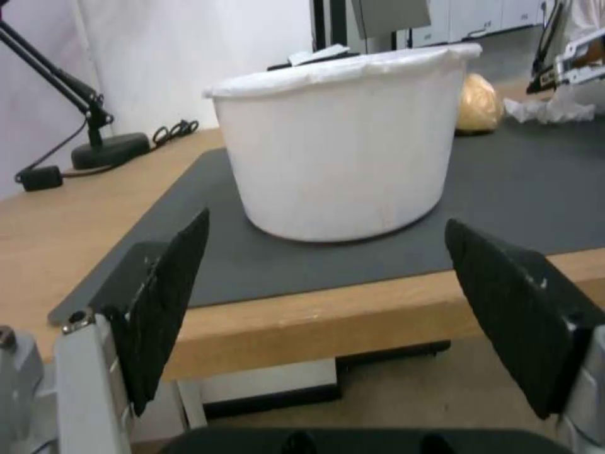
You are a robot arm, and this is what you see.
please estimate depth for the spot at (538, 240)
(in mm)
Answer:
Depth: 212 millimetres.
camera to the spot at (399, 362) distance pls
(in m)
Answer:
It's about 1.22 metres away.
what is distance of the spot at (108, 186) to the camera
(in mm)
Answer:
It's 465 millimetres away.
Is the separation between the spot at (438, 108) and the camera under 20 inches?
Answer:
Yes
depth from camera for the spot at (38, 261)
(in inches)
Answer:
That's 11 inches.
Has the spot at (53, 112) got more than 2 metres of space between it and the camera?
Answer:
No
